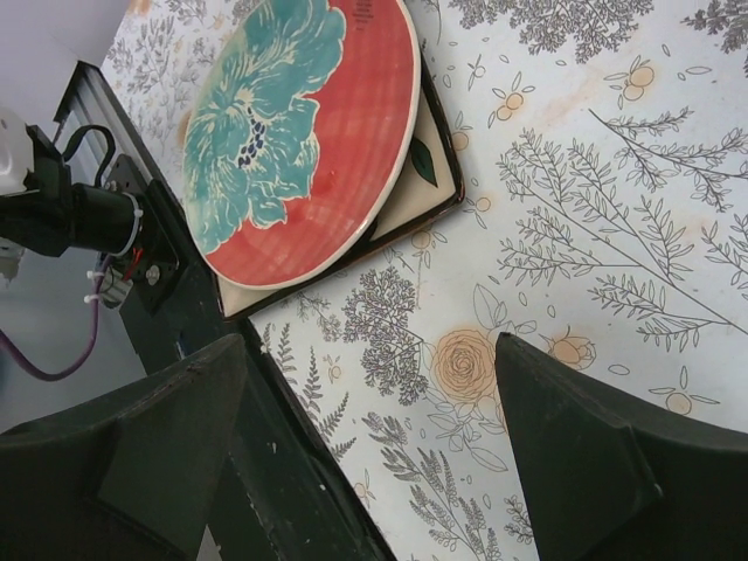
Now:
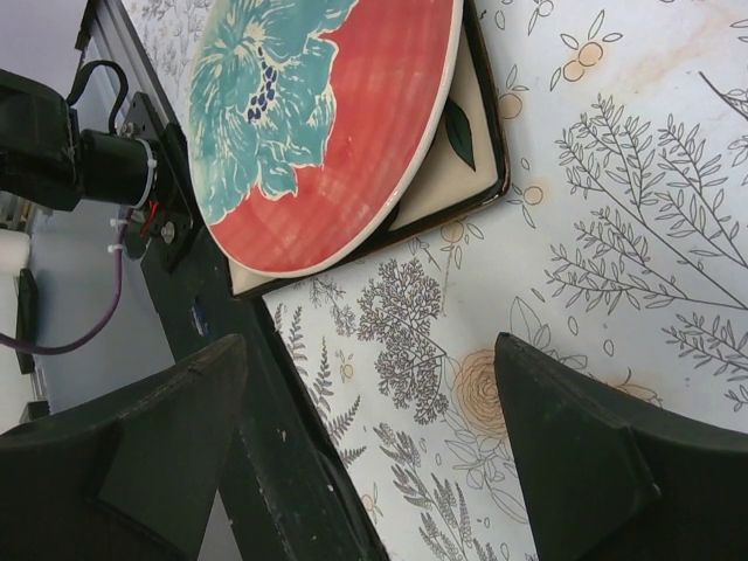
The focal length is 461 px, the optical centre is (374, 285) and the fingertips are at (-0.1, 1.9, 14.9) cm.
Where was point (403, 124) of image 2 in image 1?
[378, 156]
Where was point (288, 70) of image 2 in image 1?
[275, 124]
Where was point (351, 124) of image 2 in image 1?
[333, 161]
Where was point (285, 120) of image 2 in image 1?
[274, 163]
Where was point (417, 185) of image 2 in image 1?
[391, 203]
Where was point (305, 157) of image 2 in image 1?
[293, 191]
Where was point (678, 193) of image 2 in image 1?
[586, 191]
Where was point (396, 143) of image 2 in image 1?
[373, 170]
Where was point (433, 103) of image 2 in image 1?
[402, 137]
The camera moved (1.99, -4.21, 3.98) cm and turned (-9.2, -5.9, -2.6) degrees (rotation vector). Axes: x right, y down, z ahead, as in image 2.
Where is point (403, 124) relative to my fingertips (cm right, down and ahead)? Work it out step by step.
Same point in image 1: (378, 156)
Lens distortion: small
With the camera's turn undone = (378, 156) rotated by (9.2, 5.9, 2.6) degrees = (436, 72)
Shift in y = 72 − 124 = -52 px
Pixels from centre = 72 − 285 = -213 px
Depth = (focal length × move down − pixels from centre × move ahead) ÷ shift = (461 × (-4.21) − (-213) × 3.98) ÷ (-52) = (-1940.81 − (-847.74)) ÷ (-52) = -1093.07 ÷ (-52) = 21.0 cm
Right of the camera = (x − centre x) × depth ÷ focal length = (403 − 374) × 21.0 ÷ 461 = 1.3 cm
Down from the camera = (y − centre y) × depth ÷ focal length = (124 − 285) × 21.0 ÷ 461 = -7.3 cm
From the fingertips = (right, down, depth) − fingertips = (1.3, -7.3, 21.0) − (-0.1, 1.9, 14.9) = (1.4, -9.2, 6.1) cm
Would the fingertips close on that exact spot? no
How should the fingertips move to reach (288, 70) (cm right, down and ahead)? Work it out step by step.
Same point in image 1: (275, 124)
Lens distortion: small
With the camera's turn undone = (275, 124) rotated by (9.2, 5.9, 2.6) degrees = (328, 35)
Shift in x = 328 − 288 = 40 px
Pixels from centre = 328 − 374 = -46 px
Depth = (focal length × move right − pixels from centre × move ahead) ÷ shift = (461 × 1.99 − (-46) × 3.98) ÷ 40 = (917.39 − (-183.08)) ÷ 40 = 1100.47 ÷ 40 = 27.5 cm
Right of the camera = (x − centre x) × depth ÷ focal length = (288 − 374) × 27.5 ÷ 461 = -5.1 cm
Down from the camera = (y − centre y) × depth ÷ focal length = (70 − 285) × 27.5 ÷ 461 = -12.8 cm
From the fingertips = (right, down, depth) − fingertips = (-5.1, -12.8, 27.5) − (-0.1, 1.9, 14.9) = (-5.0, -14.7, 12.6) cm
Would the fingertips close on that exact spot? no
